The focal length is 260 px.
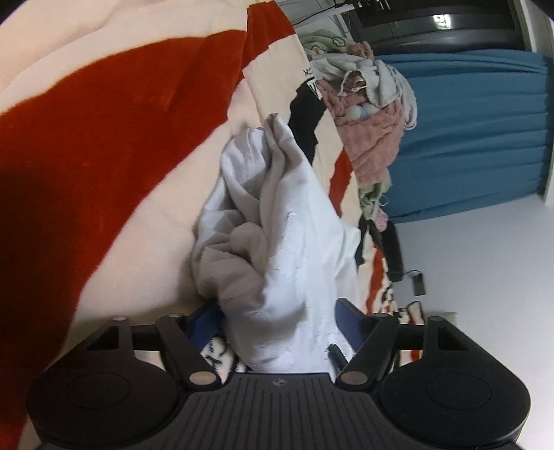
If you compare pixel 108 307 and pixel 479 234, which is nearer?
pixel 108 307

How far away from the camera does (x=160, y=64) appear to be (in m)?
0.14

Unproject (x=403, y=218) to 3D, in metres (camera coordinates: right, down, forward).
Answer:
(1.130, -0.221, 2.192)

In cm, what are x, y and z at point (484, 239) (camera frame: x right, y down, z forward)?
(171.9, -2.7, 168.8)

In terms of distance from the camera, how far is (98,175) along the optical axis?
109 millimetres

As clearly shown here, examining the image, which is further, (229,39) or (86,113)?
(229,39)

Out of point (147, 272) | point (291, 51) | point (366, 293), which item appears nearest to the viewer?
point (147, 272)

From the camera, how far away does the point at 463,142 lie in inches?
58.40

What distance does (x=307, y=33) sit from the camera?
1118mm

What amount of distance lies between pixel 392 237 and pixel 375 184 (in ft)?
2.45

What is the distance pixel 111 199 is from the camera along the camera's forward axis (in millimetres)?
118

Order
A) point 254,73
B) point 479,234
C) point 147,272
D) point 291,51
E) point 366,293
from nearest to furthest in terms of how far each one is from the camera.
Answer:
point 147,272 < point 254,73 < point 291,51 < point 366,293 < point 479,234

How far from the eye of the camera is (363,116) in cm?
109.3

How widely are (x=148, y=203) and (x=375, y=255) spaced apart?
84.9 centimetres

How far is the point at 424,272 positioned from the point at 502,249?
754mm

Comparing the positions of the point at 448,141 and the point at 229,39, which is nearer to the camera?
the point at 229,39

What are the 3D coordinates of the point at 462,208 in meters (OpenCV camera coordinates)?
(1.662, -0.308, 1.934)

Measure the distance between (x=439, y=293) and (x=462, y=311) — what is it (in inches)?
9.56

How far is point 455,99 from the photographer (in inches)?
49.79

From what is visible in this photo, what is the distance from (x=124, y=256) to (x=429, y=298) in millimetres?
1987

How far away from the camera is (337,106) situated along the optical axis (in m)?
1.10

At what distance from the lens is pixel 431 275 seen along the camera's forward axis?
176.9cm

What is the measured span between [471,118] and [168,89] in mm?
2028
